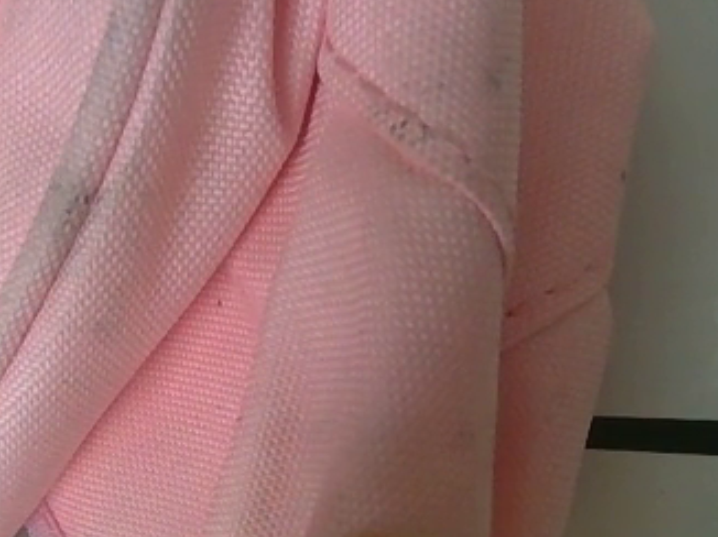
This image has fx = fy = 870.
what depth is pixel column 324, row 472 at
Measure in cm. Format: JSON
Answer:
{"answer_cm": 9.2}
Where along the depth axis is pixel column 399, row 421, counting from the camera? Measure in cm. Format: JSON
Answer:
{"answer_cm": 9.0}
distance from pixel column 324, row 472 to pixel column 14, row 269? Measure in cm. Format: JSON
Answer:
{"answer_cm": 5.3}
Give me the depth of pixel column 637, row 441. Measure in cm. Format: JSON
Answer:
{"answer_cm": 10.6}
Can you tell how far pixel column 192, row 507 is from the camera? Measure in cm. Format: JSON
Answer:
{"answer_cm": 11.9}
